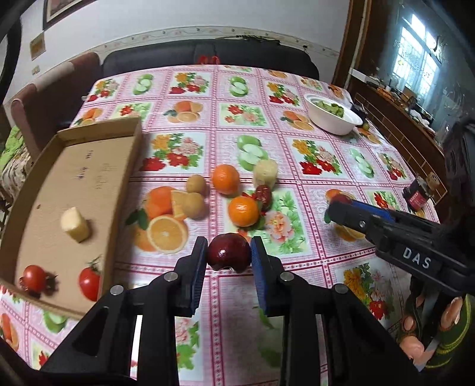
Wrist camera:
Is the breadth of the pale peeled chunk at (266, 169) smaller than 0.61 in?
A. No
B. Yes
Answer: A
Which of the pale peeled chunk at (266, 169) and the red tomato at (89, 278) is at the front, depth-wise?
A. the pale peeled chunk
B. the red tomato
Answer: B
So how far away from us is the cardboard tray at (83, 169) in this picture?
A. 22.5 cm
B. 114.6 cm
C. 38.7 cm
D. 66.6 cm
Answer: A
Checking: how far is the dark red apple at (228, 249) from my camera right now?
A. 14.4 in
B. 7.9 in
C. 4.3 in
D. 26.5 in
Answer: C
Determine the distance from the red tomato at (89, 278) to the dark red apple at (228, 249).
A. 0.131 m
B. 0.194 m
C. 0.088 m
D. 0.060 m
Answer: A
